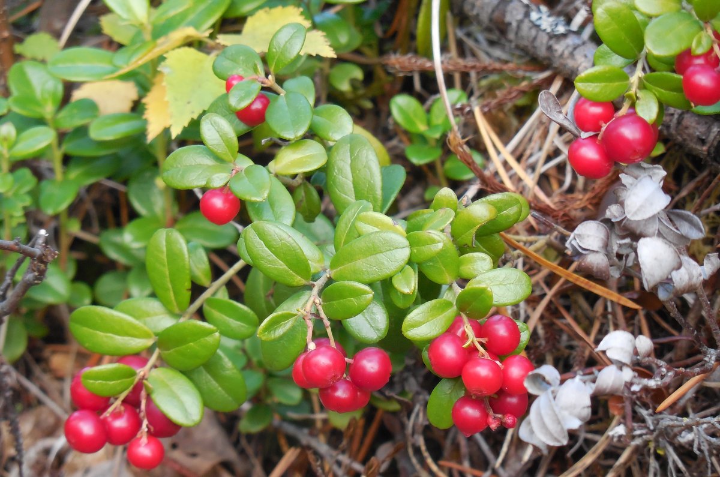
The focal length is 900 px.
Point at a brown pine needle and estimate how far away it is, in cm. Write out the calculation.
Pixel: (572, 275)
Endpoints: (500, 233), (639, 308)
Span in pixels = sqrt((639 - 500)**2 + (308 - 233)**2) = 158 px
True span ~ 3.0 cm
Distance = focal length * true span / span in pixels = 900 * 3.0 / 158 = 17.1 cm
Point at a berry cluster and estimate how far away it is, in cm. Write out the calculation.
Pixel: (483, 372)
Endpoints: (469, 321), (497, 427)
Span in pixels = sqrt((497 - 469)**2 + (427 - 321)**2) = 110 px
True span ~ 1.7 cm
Distance = focal length * true span / span in pixels = 900 * 1.7 / 110 = 13.9 cm
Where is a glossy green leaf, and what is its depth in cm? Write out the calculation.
Pixel: (108, 332)
Endpoints: (69, 321), (152, 343)
Span in pixels = sqrt((152 - 69)**2 + (343 - 321)**2) = 86 px
True span ~ 1.5 cm
Distance = focal length * true span / span in pixels = 900 * 1.5 / 86 = 15.7 cm
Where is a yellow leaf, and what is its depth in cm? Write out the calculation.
Pixel: (270, 25)
Endpoints: (217, 35), (327, 39)
Span in pixels = sqrt((327 - 217)**2 + (39 - 35)**2) = 110 px
True span ~ 2.2 cm
Distance = focal length * true span / span in pixels = 900 * 2.2 / 110 = 18.0 cm
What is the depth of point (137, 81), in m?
0.20
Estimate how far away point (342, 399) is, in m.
0.14
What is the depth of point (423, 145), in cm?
19.6
